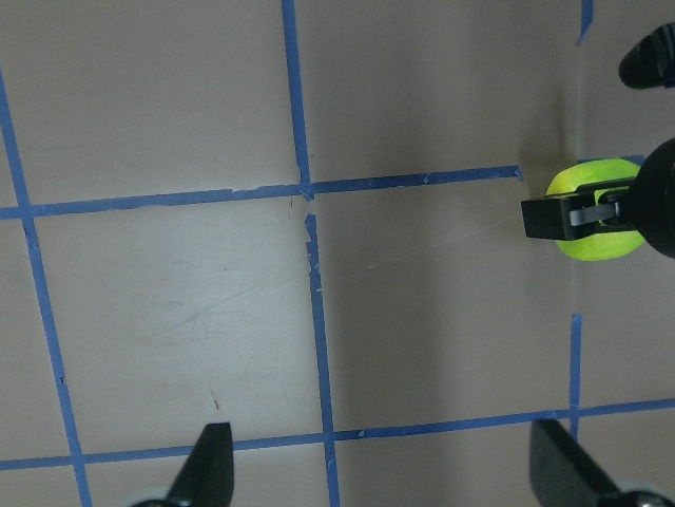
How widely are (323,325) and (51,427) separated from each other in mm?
276

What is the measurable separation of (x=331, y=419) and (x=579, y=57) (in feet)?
1.28

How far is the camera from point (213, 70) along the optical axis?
15.71 inches

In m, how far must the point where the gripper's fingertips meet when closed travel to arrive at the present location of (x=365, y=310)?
0.29

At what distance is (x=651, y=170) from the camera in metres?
0.28

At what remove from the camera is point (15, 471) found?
470mm

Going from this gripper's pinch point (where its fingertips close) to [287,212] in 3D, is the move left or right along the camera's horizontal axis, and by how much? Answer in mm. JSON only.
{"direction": "left", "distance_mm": 59}

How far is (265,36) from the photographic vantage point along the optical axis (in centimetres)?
39.5

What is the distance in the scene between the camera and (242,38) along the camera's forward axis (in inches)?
15.54

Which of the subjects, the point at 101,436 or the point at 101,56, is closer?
the point at 101,56

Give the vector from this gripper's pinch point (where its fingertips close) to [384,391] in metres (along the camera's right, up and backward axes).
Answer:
(0.030, -0.072, -0.307)

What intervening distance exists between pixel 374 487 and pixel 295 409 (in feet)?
0.38

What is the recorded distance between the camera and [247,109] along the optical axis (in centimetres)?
40.7

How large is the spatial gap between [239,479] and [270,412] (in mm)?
79

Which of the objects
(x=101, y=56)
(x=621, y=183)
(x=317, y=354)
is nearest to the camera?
(x=621, y=183)

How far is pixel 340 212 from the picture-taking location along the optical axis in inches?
16.87

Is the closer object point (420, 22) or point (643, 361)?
point (420, 22)

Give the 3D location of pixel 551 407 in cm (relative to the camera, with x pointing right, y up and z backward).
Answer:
(20.6, -14.8, -47.8)

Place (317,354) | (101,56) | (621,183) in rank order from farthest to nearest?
(317,354) > (101,56) > (621,183)

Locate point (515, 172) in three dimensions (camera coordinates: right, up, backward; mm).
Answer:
(152, 72, -427)

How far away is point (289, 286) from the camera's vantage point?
0.44m

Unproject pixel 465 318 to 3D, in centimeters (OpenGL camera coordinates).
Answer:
(11.6, -5.8, -45.4)

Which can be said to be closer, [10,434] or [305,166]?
[305,166]

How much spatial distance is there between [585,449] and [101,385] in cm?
47.5

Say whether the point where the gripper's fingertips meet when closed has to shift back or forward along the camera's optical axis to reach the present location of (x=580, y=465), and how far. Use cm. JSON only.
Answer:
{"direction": "back", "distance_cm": 4.4}

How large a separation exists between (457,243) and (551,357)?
147mm

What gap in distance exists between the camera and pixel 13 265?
0.43 metres
